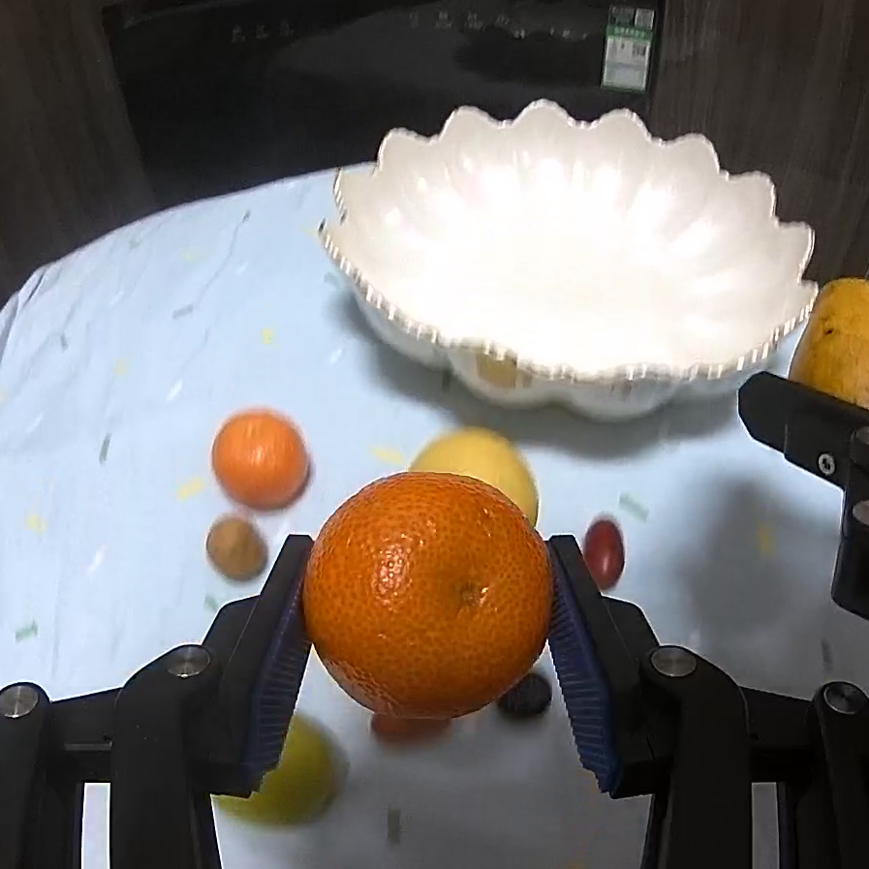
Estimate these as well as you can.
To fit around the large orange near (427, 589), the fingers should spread 4.2 cm.
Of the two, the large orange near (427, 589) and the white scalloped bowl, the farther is the white scalloped bowl.
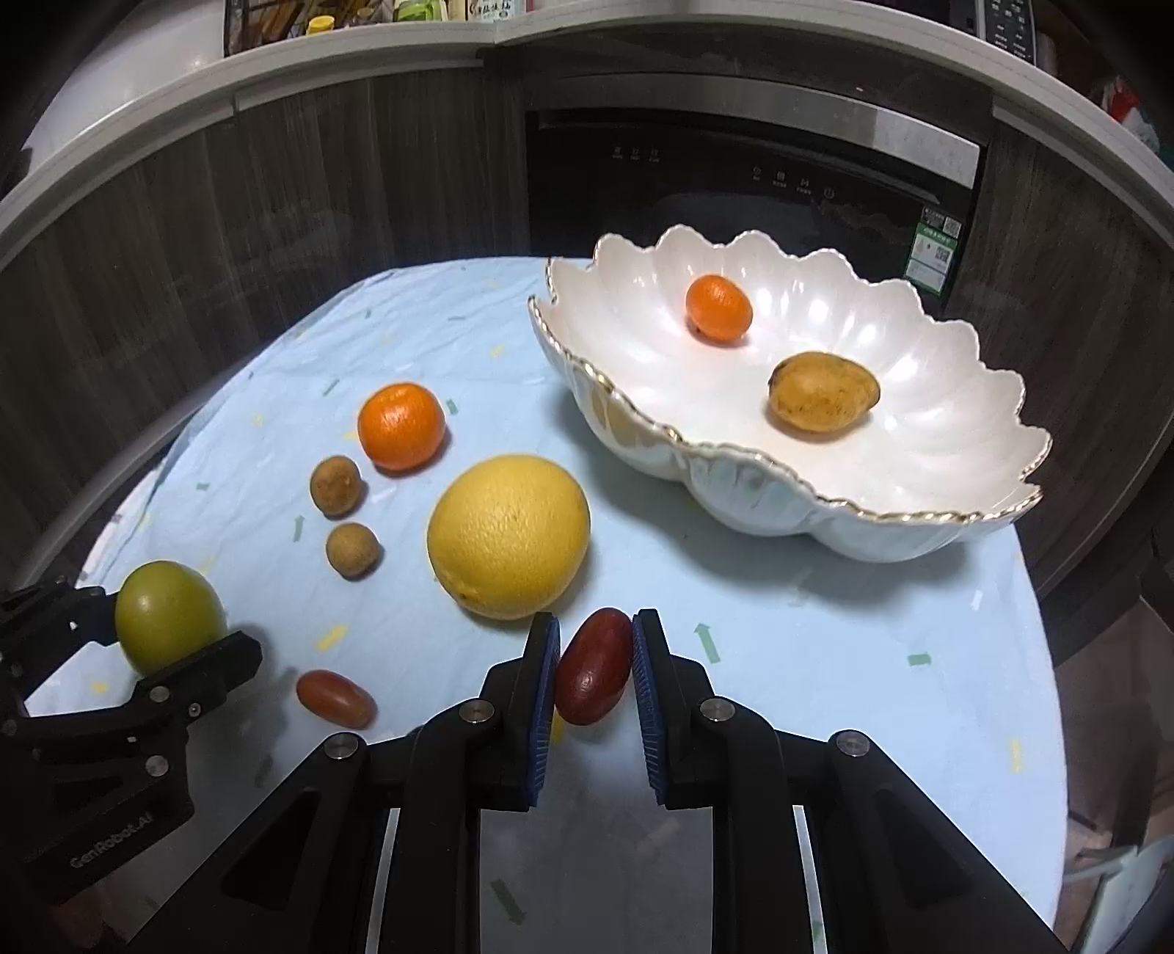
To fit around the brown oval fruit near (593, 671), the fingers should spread 1.7 cm.
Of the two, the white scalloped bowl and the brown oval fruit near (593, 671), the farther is the white scalloped bowl.
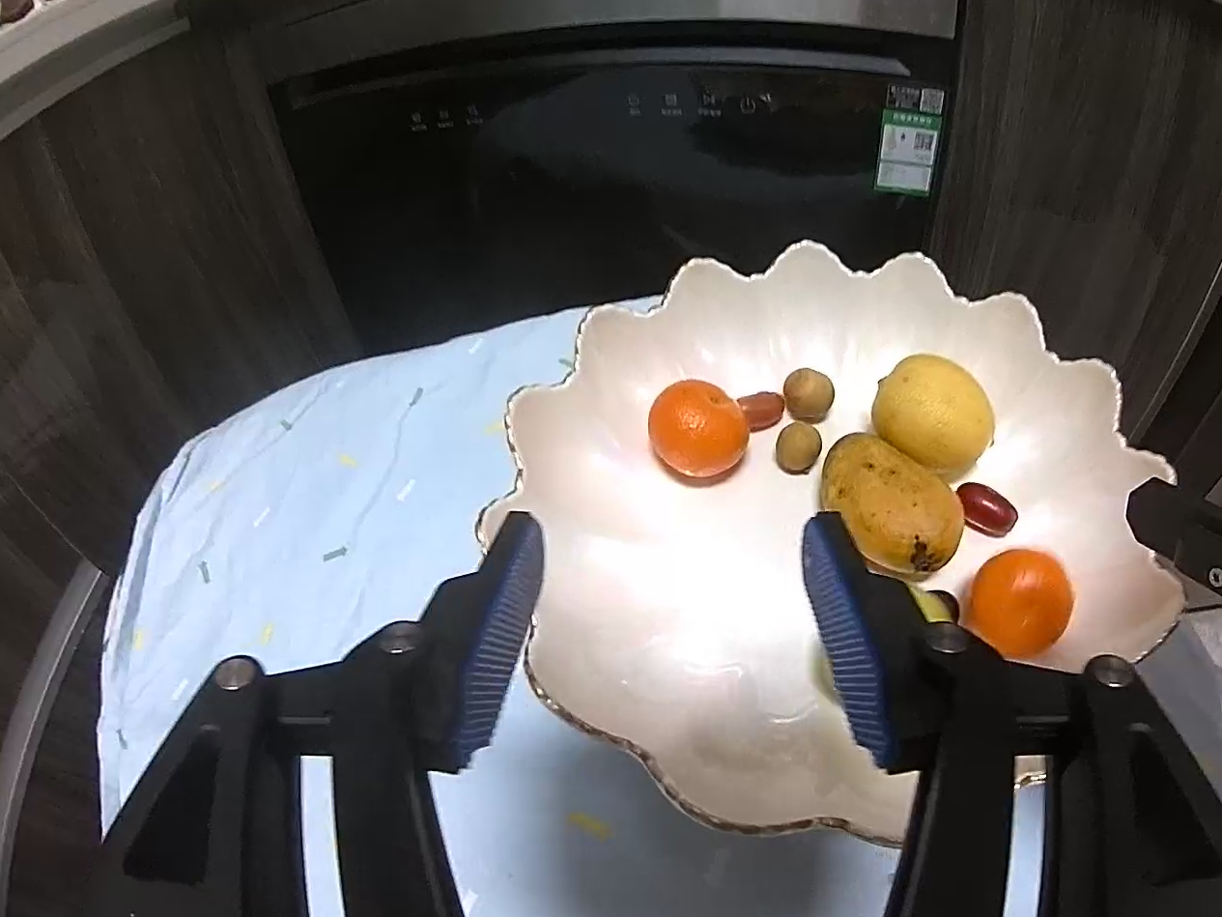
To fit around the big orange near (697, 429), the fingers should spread 4.6 cm.
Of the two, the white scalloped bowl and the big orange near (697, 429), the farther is the big orange.
